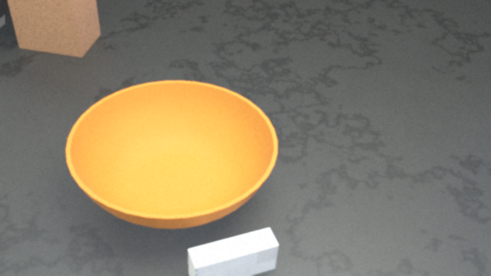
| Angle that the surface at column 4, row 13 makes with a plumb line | 15° |
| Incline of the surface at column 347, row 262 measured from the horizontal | 0° |
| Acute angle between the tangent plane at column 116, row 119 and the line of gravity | 30° |
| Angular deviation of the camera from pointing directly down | 50° |
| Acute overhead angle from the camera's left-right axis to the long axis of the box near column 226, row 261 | 21° |
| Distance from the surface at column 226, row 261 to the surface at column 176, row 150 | 14.8cm |
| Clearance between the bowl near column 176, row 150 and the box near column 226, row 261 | 1.6cm |
